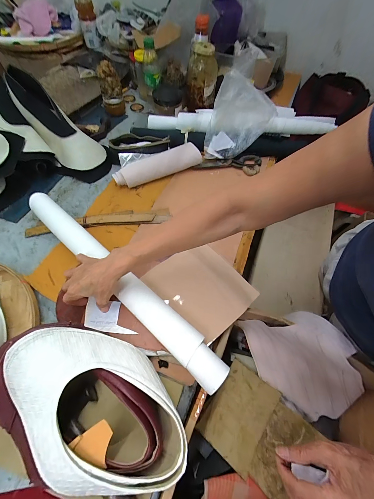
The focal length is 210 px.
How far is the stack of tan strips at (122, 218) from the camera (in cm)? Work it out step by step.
Edge pixels: (76, 221), (170, 216)
Actual size ≈ 23.1 cm
Size in pixels = √((170 - 76)² + (221 - 216)²) = 94 px
Distance = focal length · actual size / size in pixels = 210 · 23.1 / 94 = 51.6 cm
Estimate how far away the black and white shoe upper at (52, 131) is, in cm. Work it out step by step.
Edge pixels: (3, 75), (104, 176)
Actual size ≈ 37.2 cm
Size in pixels = √((104 - 3)² + (176 - 75)²) = 143 px
Distance = focal length · actual size / size in pixels = 210 · 37.2 / 143 = 54.6 cm
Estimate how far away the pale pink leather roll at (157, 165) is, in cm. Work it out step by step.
Edge pixels: (114, 180), (199, 151)
Actual size ≈ 24.8 cm
Size in pixels = √((199 - 114)² + (180 - 151)²) = 90 px
Distance = focal length · actual size / size in pixels = 210 · 24.8 / 90 = 57.9 cm
